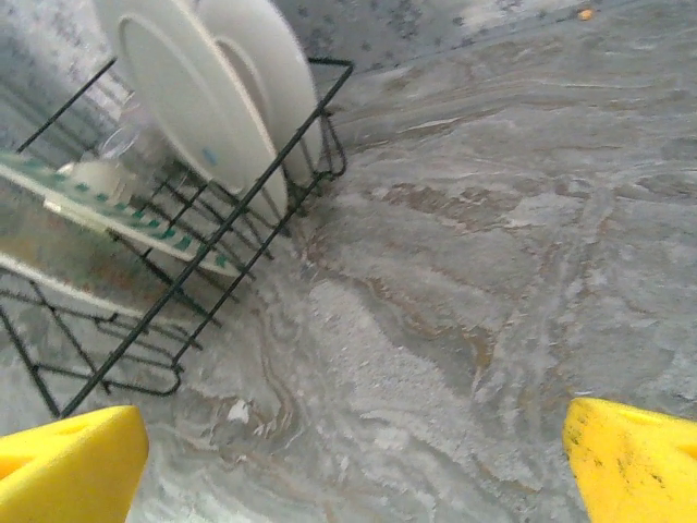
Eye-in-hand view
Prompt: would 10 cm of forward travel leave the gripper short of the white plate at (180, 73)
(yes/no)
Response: yes

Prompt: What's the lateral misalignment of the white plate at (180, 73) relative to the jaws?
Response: The off-center distance of the white plate at (180, 73) from the gripper centerline is 13.5 cm to the left.

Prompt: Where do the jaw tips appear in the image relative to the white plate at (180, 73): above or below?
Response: The jaw tips appear below the white plate at (180, 73) in the image.

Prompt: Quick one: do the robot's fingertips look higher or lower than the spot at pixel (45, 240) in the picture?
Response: The robot's fingertips are lower in the picture.

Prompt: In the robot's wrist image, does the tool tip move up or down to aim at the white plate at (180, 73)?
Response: In the gripper's camera frame, the direction toward the white plate at (180, 73) is up.

